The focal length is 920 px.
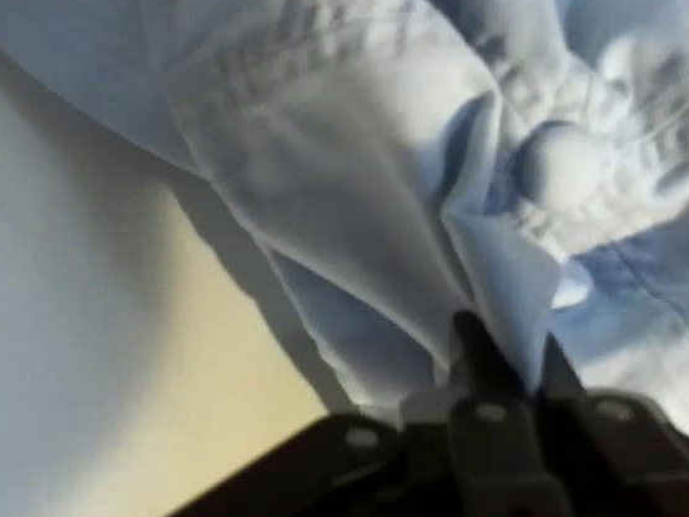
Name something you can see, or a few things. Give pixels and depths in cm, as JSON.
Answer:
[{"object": "white cap", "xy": [353, 125], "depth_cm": 16.3}]

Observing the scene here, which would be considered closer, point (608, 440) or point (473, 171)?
point (608, 440)

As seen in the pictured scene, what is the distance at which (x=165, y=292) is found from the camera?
253mm

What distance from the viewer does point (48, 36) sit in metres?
0.26

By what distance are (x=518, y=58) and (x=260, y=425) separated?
0.13 meters

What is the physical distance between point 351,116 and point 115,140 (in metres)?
0.12

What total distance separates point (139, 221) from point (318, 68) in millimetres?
112

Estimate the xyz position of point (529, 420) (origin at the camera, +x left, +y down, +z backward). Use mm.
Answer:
(-26, 22, -127)

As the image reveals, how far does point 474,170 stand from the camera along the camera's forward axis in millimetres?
160

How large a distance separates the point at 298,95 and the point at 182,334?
0.10m

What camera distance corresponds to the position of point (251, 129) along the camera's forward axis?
0.558ft

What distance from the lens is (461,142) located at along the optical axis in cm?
16.2

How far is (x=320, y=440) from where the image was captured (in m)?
0.12

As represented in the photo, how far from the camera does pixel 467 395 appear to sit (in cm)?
13.4

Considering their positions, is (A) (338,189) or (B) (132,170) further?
(B) (132,170)

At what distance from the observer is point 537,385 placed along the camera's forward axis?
0.463 ft

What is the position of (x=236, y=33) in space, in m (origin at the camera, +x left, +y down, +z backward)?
(0.020, -0.041, -0.168)

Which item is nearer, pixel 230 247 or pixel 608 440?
pixel 608 440
